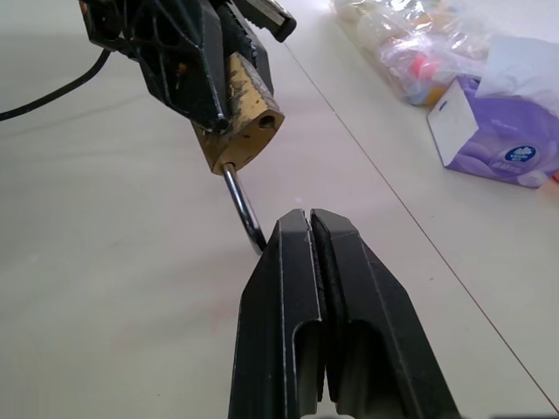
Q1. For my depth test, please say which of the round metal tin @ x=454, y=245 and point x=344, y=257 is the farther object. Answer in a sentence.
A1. I can't spot any round metal tin.

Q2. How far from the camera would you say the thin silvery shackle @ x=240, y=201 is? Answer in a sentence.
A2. The thin silvery shackle @ x=240, y=201 appears at a camera distance of 0.111 m.

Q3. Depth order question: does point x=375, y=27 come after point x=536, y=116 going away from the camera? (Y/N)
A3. Y

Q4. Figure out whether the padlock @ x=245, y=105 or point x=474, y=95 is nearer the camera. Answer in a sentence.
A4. In the depth comparison of point x=474, y=95 and the padlock @ x=245, y=105, the closer one is the padlock @ x=245, y=105.

